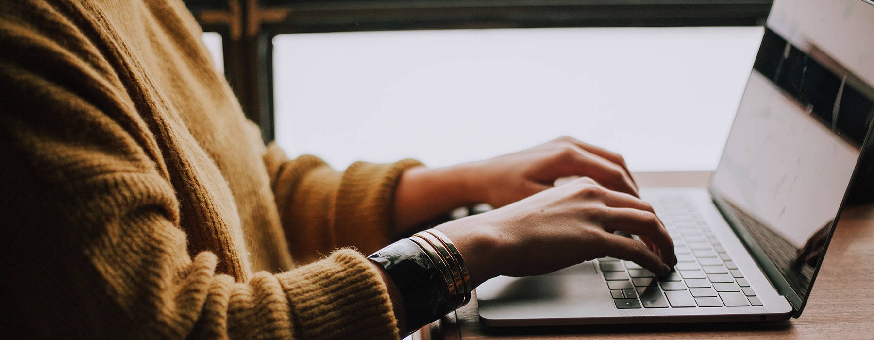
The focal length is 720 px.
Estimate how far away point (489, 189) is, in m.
0.731
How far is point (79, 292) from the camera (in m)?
0.447
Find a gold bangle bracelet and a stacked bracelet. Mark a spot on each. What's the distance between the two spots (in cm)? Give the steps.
Gold bangle bracelet: at (449, 264), depth ~ 54.8 cm
Stacked bracelet: at (427, 275), depth ~ 53.9 cm
Gap in the image plane ~ 1.9 cm
Depth gap = 54.8 - 53.9 = 0.9 cm
Distance = sqrt(gap in the image plane**2 + depth gap**2) = sqrt(1.9**2 + 0.9**2) = 2.1 cm
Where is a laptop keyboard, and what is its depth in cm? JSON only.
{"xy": [689, 274], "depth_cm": 60.7}
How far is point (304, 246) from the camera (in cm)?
76.5
